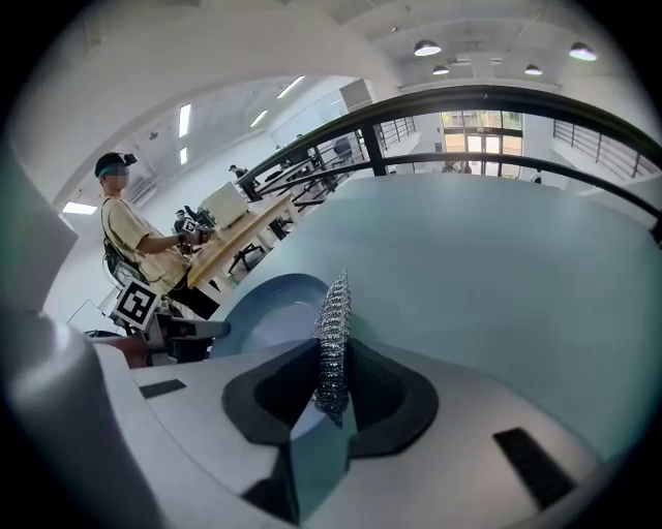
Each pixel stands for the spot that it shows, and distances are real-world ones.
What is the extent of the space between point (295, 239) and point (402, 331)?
1.185 ft

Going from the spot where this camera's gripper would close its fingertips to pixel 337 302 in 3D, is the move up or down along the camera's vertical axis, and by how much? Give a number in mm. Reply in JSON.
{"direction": "up", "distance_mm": 25}

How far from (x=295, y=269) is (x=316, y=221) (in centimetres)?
19.2

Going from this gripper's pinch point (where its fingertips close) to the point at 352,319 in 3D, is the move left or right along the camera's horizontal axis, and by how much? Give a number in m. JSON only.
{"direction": "right", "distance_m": 0.032}

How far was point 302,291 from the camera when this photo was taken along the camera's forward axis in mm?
258

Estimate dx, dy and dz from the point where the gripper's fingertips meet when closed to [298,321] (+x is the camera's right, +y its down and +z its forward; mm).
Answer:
(-48, 37, 124)

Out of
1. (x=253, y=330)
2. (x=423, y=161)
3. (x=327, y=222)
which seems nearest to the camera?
(x=253, y=330)

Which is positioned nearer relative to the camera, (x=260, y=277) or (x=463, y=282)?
(x=463, y=282)

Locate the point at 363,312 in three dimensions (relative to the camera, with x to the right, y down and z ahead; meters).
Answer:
(0.041, 0.067, 0.205)

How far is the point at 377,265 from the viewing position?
255 mm

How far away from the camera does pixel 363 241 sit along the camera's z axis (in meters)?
0.313

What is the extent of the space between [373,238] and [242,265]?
2464 millimetres

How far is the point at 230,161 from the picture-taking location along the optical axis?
431.5 centimetres

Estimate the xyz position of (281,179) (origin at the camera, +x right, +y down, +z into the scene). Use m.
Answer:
(-0.685, -1.116, 1.863)

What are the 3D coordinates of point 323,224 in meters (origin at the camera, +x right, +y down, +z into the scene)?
(-0.030, -0.110, 0.431)

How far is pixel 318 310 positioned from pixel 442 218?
0.292m

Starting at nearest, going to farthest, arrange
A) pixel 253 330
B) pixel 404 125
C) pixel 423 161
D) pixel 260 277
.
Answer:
pixel 253 330 → pixel 260 277 → pixel 423 161 → pixel 404 125

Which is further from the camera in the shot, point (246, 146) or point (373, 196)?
point (246, 146)

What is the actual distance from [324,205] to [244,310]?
423mm

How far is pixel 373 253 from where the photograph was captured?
277 mm

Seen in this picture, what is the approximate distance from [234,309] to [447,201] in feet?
1.668

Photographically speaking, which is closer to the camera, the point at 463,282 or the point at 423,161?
the point at 463,282

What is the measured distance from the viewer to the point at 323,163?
2.238 m

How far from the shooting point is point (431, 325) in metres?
0.156

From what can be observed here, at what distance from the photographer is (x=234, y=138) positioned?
4.067m

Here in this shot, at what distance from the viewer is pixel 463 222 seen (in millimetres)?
240

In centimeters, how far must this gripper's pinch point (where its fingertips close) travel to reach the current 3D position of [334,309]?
2.2
